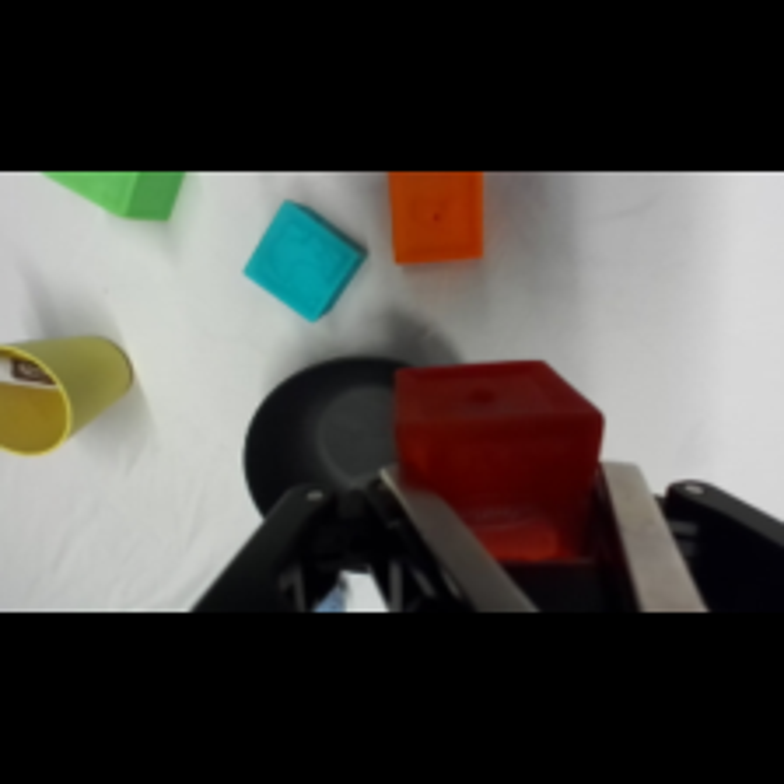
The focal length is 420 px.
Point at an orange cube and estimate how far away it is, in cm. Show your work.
Location: (435, 215)
Edge pixels: (393, 218), (481, 218)
Apparent span = 481 - 393 = 88 px
Real span: about 5.2 cm
Depth = focal length * real span / apparent span = 420 * 5.2 / 88 = 24.8 cm
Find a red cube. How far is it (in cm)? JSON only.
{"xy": [498, 439], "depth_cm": 10.4}
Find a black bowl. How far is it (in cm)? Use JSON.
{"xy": [323, 439], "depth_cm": 35.2}
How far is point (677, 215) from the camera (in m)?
0.286
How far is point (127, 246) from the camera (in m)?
0.318
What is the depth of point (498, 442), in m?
0.104
